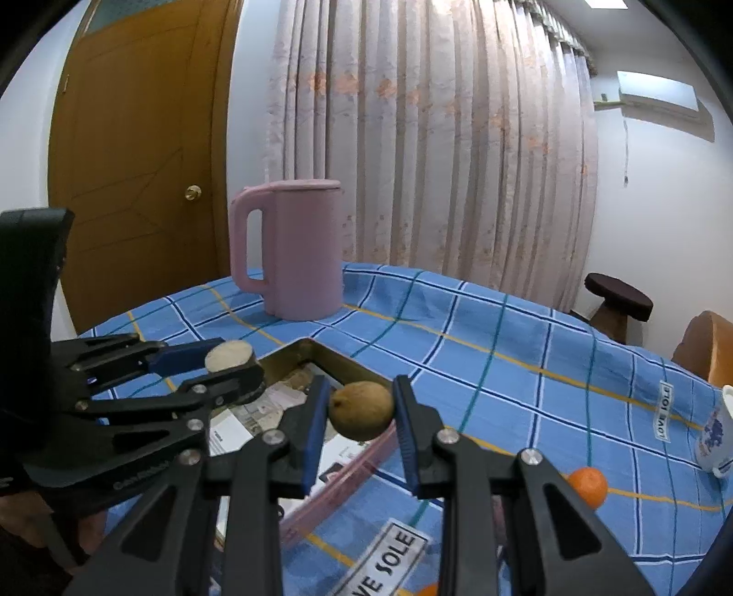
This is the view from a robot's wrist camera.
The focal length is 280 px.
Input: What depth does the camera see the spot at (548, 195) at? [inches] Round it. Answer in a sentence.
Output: In this image, the depth of the spot at (548, 195) is roughly 56 inches.
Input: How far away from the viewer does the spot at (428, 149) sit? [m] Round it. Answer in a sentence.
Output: The distance from the camera to the spot at (428, 149) is 1.07 meters.
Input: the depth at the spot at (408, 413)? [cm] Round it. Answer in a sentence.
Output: From the lens, the spot at (408, 413) is about 9 centimeters away.
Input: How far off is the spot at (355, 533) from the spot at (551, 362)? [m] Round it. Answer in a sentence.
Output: The straight-line distance between the spot at (551, 362) and the spot at (355, 533) is 0.32 meters.
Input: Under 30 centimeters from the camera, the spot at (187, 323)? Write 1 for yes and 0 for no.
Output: 0
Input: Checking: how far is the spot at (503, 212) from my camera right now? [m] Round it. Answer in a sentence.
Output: Seen from the camera, the spot at (503, 212) lies at a depth of 1.27 meters.
